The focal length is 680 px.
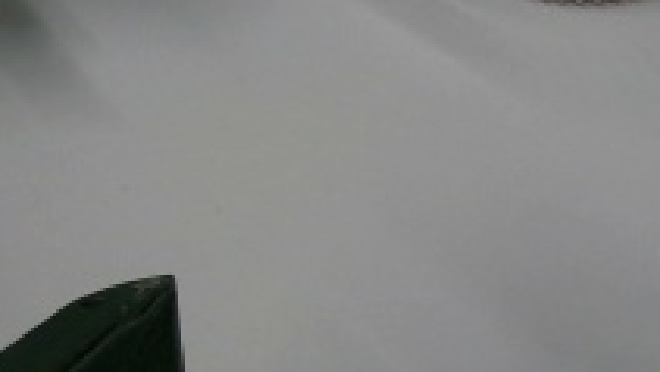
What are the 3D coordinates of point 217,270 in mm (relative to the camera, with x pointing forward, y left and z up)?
(211, 33, -26)

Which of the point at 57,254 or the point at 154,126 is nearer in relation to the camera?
the point at 57,254

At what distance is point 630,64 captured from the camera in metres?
0.241

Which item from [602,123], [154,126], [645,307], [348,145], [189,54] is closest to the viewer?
[645,307]

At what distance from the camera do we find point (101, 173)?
0.261m

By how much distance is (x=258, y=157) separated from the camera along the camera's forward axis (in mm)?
248

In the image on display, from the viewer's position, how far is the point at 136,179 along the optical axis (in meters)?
0.254

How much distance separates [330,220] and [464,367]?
0.228 feet

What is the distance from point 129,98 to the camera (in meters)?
0.295

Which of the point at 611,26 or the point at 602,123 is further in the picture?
the point at 611,26

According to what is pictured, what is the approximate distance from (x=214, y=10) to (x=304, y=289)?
183mm

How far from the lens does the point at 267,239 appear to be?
0.712ft

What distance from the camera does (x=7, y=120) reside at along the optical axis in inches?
11.88

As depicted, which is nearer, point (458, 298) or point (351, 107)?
point (458, 298)

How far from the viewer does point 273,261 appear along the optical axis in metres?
0.209

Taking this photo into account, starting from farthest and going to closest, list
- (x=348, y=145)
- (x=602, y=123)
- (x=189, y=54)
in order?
(x=189, y=54)
(x=348, y=145)
(x=602, y=123)

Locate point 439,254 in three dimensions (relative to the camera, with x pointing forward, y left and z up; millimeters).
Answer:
(195, -32, -20)

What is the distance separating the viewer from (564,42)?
0.260 m

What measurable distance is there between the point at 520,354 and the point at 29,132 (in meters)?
0.216

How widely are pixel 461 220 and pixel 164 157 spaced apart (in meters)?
0.115

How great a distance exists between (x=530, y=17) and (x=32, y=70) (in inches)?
8.55

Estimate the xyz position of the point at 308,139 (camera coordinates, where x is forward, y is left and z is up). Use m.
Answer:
(0.250, 0.007, 0.016)

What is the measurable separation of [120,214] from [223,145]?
0.140 feet
